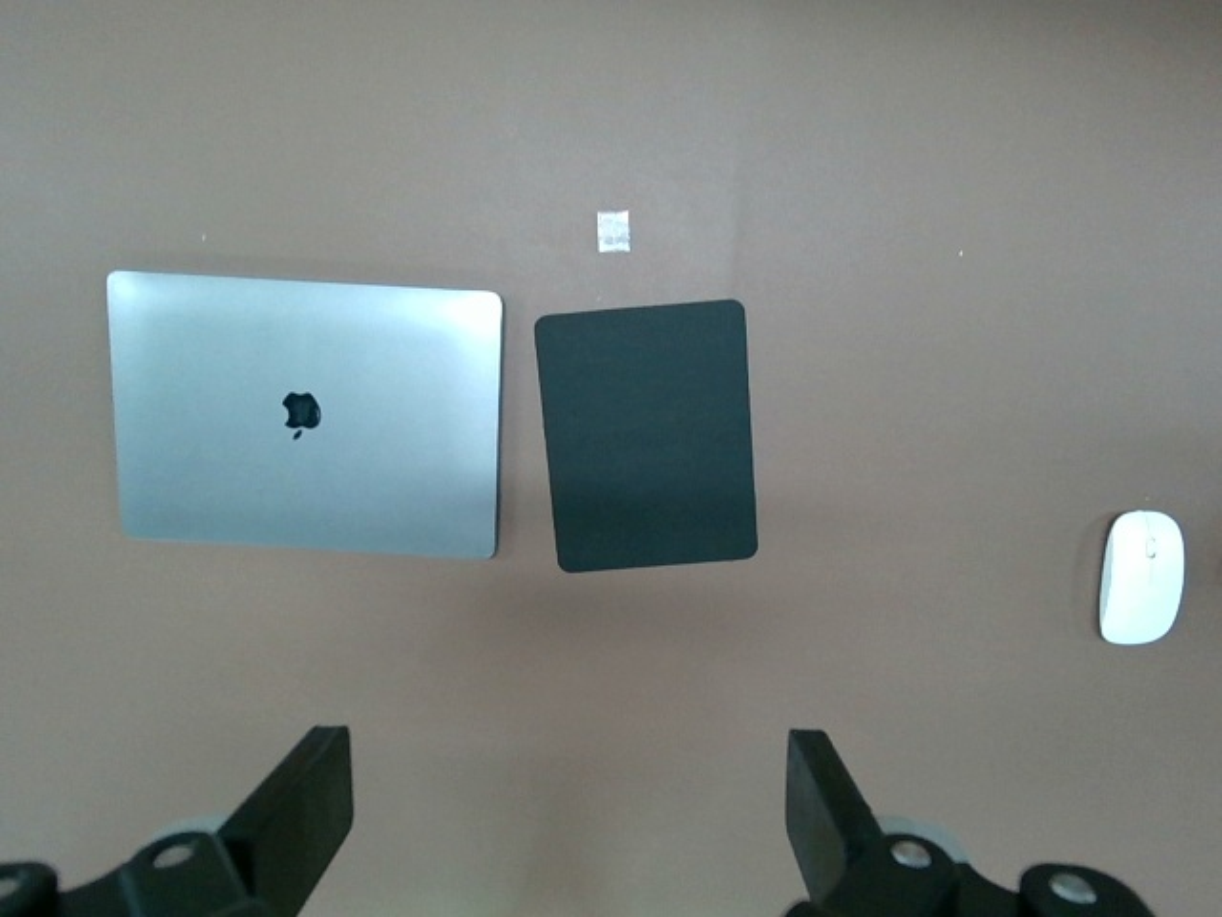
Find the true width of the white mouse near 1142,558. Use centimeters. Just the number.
6.3
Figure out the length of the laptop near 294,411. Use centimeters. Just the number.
30.0
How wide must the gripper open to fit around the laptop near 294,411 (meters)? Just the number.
0.208
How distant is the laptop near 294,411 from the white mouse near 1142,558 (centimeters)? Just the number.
67.9
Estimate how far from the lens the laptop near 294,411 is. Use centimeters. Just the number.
57.5
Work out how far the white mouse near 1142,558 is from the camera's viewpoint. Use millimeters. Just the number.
583
